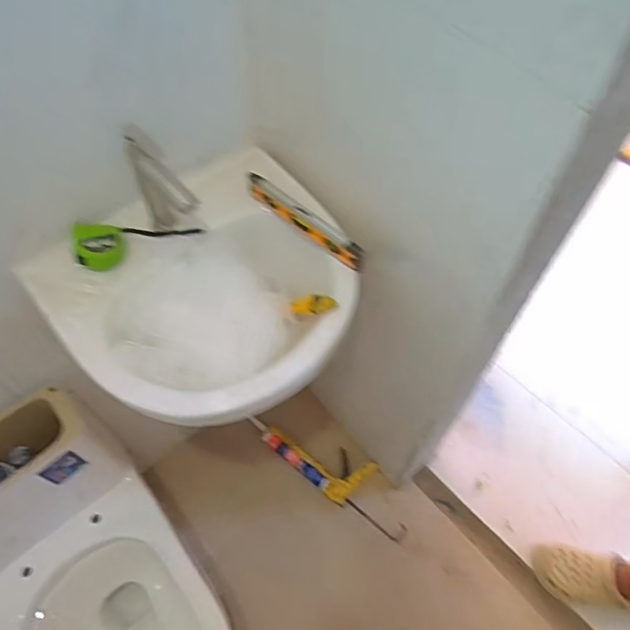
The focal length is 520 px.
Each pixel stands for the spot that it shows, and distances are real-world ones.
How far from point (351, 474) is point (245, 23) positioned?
1045 millimetres

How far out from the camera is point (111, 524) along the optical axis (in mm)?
970

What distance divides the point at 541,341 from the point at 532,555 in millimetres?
614

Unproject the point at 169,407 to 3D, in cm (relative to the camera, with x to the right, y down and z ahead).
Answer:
(-17.5, 11.2, 62.9)

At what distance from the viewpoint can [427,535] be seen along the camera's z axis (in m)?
1.283

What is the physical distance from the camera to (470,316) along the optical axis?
2.723 feet

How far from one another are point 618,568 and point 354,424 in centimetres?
66.1

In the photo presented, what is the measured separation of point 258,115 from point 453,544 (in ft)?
3.558

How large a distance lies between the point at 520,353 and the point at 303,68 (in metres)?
1.124

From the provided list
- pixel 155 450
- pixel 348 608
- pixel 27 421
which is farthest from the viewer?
pixel 155 450

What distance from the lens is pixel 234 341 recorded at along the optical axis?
2.238 ft

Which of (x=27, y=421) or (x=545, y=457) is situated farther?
(x=545, y=457)

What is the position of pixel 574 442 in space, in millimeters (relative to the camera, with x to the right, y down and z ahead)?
(683, 336, 1367)

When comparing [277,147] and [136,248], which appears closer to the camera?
[136,248]

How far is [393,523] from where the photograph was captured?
1.291m

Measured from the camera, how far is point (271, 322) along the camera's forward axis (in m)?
0.709

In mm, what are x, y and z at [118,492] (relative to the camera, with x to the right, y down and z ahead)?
(-377, 340, 999)

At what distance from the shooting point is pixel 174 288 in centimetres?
70.9

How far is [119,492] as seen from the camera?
39.27 inches

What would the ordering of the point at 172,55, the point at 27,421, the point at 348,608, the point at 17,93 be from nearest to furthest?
1. the point at 172,55
2. the point at 17,93
3. the point at 27,421
4. the point at 348,608

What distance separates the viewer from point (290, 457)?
1.367 metres

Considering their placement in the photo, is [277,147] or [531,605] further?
[531,605]

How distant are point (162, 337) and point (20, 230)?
0.346m
